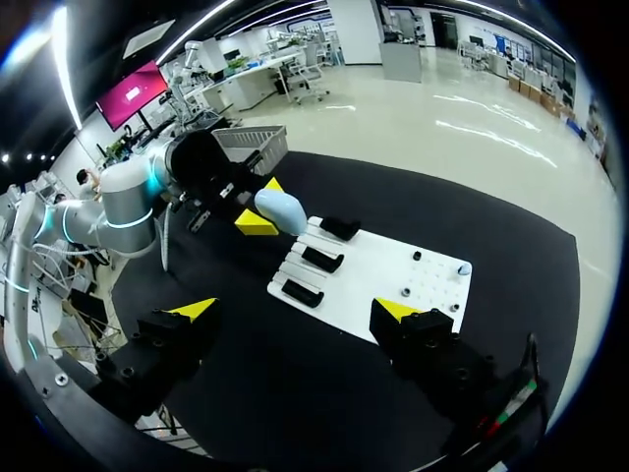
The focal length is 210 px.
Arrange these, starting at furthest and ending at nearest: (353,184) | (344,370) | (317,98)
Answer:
(317,98), (353,184), (344,370)

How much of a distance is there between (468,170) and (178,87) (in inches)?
132.05

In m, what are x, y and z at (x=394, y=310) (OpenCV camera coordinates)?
(0.044, 0.038, 0.087)

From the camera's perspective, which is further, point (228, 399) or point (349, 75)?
point (349, 75)

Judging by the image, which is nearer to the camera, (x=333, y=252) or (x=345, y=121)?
(x=333, y=252)

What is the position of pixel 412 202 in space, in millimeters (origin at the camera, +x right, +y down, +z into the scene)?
(200, -50, 341)

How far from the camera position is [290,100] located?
2.90 m

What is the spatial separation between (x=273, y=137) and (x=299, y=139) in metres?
1.81

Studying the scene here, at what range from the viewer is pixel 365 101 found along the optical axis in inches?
91.91

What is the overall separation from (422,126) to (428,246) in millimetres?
2114

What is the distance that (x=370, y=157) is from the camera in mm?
1624

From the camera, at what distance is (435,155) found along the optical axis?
144.8 centimetres

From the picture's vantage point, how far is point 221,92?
3489 mm

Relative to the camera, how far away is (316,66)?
2380mm

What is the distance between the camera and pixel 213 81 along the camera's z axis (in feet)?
10.23

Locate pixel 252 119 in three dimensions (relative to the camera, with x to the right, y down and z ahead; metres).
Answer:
(-0.805, -1.755, 2.922)

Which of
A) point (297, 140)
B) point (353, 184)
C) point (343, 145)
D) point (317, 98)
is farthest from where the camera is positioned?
point (317, 98)

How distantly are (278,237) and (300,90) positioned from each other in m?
3.48

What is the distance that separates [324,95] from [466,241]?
326.9cm

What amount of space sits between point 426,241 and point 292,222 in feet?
0.77

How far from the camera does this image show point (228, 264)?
14.54 inches

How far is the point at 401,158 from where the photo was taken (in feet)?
5.01

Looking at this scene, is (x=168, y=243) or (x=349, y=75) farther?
(x=349, y=75)
